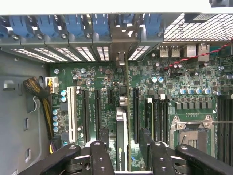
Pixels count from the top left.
### Could you estimate how far the green motherboard at column 174, row 80 is from the camera?
Roughly 0.236 m.

### Depth reading at point column 66, row 55?
Roughly 0.173 m.

### the depth at point column 8, row 113?
Roughly 0.143 m.

### Depth reading at point column 146, row 50?
Roughly 0.161 m.

### depth from camera for point column 153, row 68
Roughly 0.235 m.

### How far do you reckon the green motherboard at column 174, row 80 is from point column 113, row 86?
Roughly 0.101 m.

### Give the 3D distance separating point column 104, row 100 and point column 8, row 113.
Roughly 0.127 m.

### Camera distance of point column 104, row 100?
Roughly 0.233 m.

